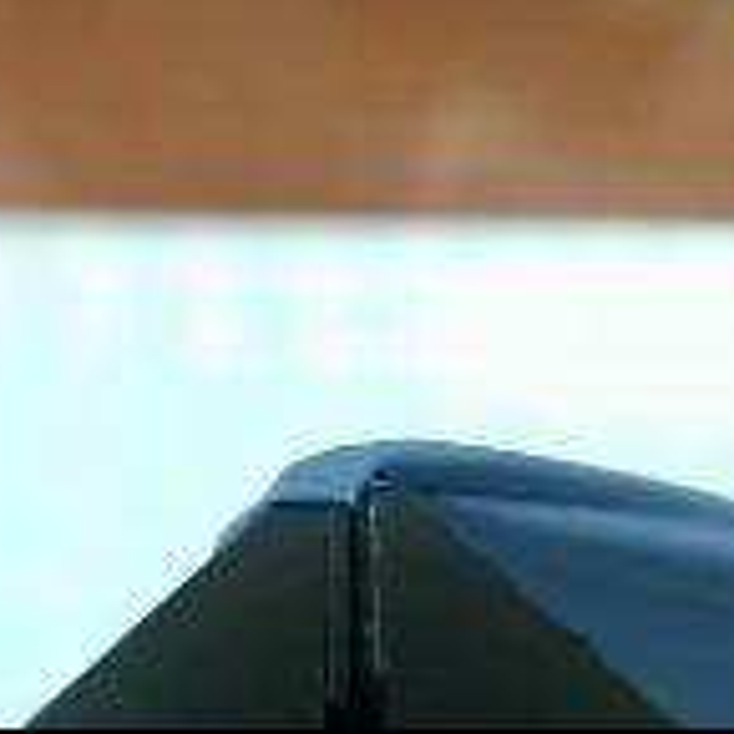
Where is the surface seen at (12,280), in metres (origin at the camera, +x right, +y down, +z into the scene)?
(-0.229, -0.056, 0.784)

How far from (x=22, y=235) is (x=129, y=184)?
3.19 inches

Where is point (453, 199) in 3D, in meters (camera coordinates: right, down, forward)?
(0.063, -0.123, 0.889)

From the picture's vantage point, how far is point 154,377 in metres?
0.756

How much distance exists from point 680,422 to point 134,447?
0.352 m

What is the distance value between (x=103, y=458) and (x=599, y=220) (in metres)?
0.410

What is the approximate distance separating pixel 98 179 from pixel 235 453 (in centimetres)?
23.8

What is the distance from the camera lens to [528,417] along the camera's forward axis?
2.564ft

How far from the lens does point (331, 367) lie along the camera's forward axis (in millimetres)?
781

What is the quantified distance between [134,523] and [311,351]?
0.166 meters

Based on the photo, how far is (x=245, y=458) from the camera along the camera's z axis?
730 millimetres

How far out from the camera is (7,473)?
27.57 inches

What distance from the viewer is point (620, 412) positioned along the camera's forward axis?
795 millimetres

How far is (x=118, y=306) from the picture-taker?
786 millimetres

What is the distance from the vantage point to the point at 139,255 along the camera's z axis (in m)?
0.813

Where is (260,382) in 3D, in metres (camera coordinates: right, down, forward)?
(-0.067, 0.009, 0.765)

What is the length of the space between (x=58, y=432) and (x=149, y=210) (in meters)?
0.192

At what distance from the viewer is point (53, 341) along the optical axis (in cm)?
76.0
